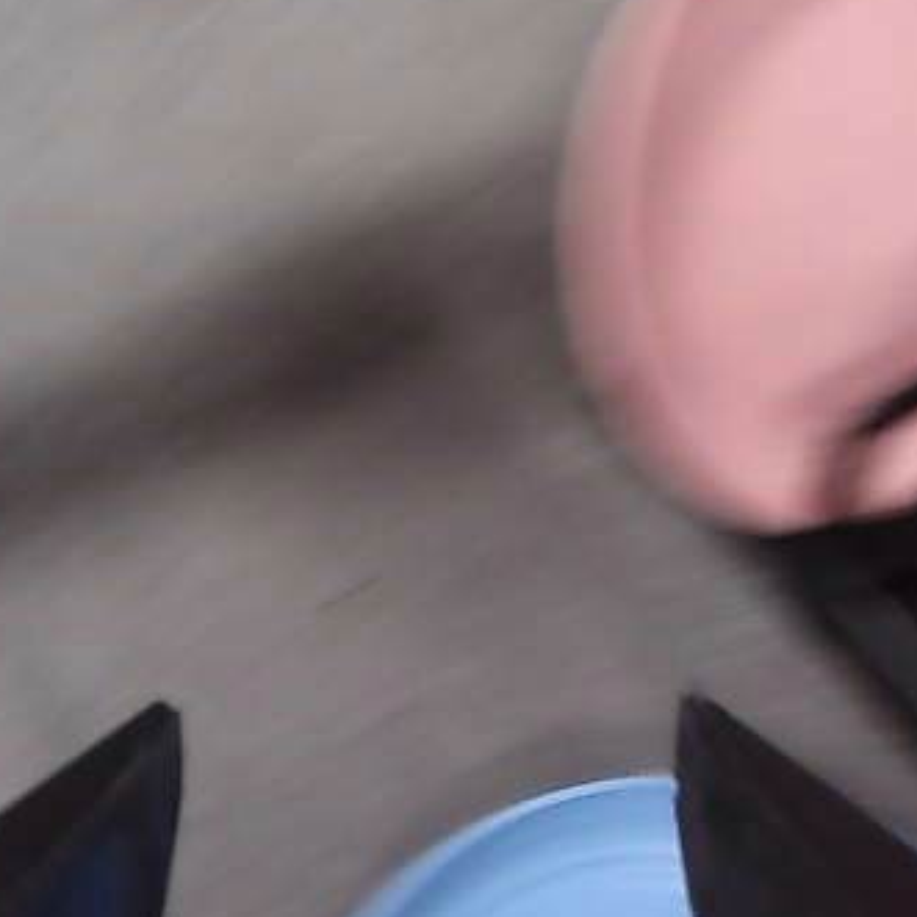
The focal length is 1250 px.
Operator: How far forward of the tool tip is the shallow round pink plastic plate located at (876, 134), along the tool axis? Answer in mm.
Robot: 261
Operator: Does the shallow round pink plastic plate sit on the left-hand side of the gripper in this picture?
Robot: no
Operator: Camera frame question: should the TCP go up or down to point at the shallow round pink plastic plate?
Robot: up
